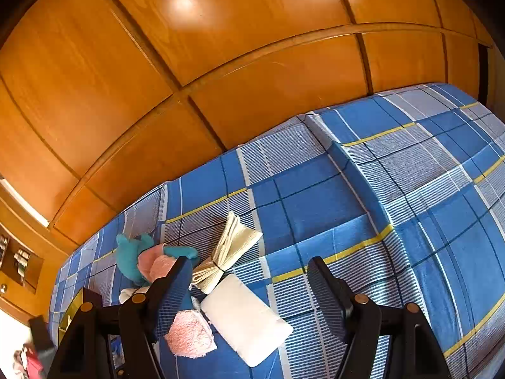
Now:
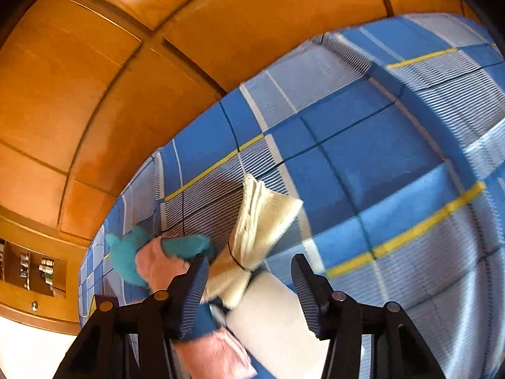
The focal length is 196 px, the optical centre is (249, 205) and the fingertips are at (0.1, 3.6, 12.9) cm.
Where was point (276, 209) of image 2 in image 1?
[244, 237]
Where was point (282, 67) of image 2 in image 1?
[270, 138]
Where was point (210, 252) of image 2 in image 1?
[197, 259]
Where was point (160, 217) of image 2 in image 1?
[160, 234]
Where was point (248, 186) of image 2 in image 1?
[230, 218]
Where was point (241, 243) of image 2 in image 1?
[219, 253]
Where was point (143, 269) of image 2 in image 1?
[144, 266]
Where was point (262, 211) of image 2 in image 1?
[235, 237]
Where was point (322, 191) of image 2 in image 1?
[276, 229]
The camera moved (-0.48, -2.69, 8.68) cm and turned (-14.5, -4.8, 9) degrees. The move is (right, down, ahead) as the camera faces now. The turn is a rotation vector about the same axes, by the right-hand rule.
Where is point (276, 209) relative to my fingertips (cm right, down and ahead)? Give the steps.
Same point in image 1: (244, 237)
Lens distortion: small
Without the rotation = (244, 237) rotated by (14.5, 4.8, -9) degrees = (262, 186)
Parallax in y = 186 - 209 = -23 px
Pixels from centre = 186 - 205 = -19 px
Depth = (focal length × move down - pixels from centre × move ahead) / parallax = (196 × (-2.69) - (-19) × 8.68) / (-23) = (-527.24 - (-164.92)) / (-23) = -362.32 / (-23) = 15.8 cm
Right of the camera = (x - centre x) × depth / focal length = (276 - 249) × 15.8 / 196 = 2.2 cm
Down from the camera = (y - centre y) × depth / focal length = (209 - 205) × 15.8 / 196 = 0.3 cm
Offset = (right, down, depth) - fingertips = (2.2, 0.3, 15.8) - (0.1, 3.6, 12.9) = (2.1, -3.3, 2.9) cm
Between the fingers? no
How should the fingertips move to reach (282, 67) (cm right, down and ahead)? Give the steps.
Same point in image 1: (270, 138)
Lens distortion: too large to triangulate
Depth ≈ 21.3 cm
Right of the camera ≈ 4.4 cm
Down from the camera ≈ -18.6 cm
Offset = (right, down, depth) - fingertips = (4.4, -18.6, 21.3) - (0.1, 3.6, 12.9) = (4.3, -22.2, 8.4) cm
Between the fingers? no
